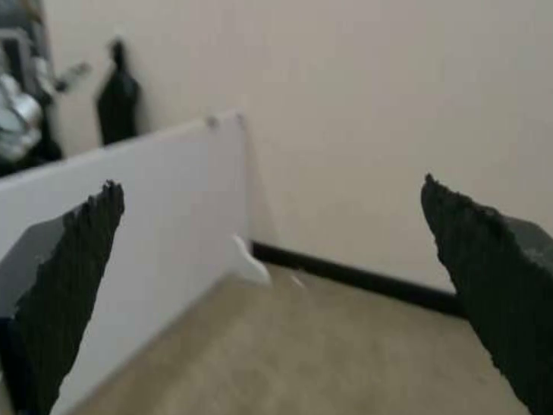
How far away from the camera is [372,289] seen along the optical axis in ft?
3.75

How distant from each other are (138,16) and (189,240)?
775 millimetres

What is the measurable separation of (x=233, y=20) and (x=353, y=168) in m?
0.53

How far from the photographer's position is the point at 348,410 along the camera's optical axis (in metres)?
0.80

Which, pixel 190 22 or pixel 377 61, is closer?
pixel 377 61

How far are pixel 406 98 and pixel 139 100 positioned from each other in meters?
1.06

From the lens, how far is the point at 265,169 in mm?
1255

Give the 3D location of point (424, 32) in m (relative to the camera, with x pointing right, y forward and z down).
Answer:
(0.356, 0.921, -0.319)

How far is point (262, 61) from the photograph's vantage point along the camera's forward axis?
1163 mm

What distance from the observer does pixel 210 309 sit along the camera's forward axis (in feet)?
3.60

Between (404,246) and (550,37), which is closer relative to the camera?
(550,37)

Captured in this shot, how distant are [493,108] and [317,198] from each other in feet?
1.62

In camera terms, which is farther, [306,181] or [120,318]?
[306,181]

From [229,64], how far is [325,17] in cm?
35.6

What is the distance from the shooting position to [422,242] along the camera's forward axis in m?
1.05

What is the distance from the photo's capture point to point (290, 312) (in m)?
1.08

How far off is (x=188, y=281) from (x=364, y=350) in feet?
1.65

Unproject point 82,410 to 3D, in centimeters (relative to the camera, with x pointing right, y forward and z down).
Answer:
(-43.3, 79.1, 34.0)

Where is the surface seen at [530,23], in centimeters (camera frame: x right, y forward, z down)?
(53.4, 82.0, -29.2)

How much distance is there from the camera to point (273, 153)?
1224 mm

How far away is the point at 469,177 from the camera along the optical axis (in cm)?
95.1
